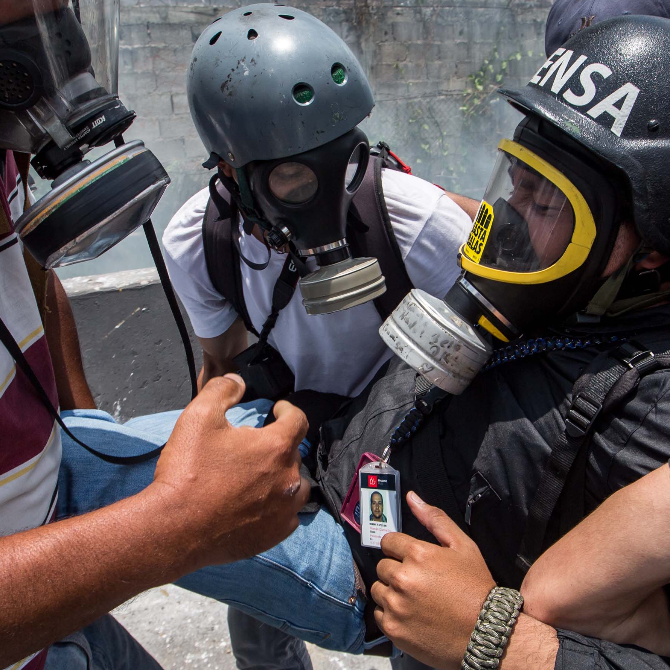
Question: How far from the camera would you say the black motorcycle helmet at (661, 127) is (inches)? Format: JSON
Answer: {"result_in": 31.9}

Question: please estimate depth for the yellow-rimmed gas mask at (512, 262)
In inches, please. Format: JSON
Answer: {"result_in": 33.9}

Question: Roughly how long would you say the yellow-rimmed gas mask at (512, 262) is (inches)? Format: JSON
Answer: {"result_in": 10.1}

